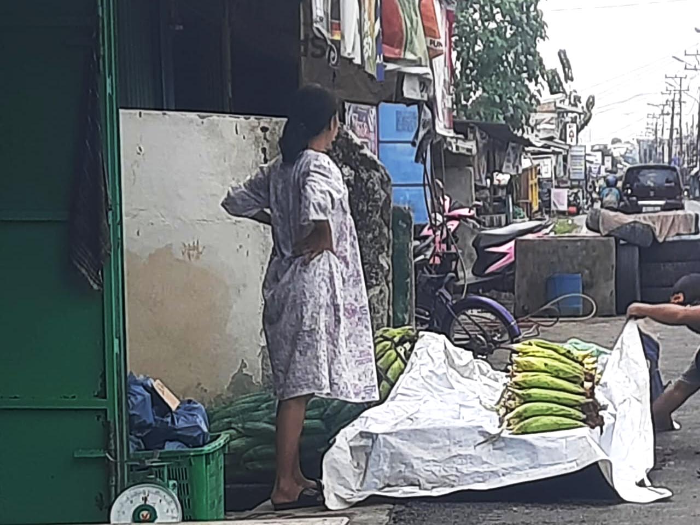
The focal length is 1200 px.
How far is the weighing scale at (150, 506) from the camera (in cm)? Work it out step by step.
Endpoints: (109, 512), (182, 509)
Actual size ≈ 29.6 cm
Apparent size = √((182 - 109)² + (512 - 509)²) = 73 px
Depth = focal length × actual size / apparent size = 1200 × 29.6 / 73 = 486.6 cm
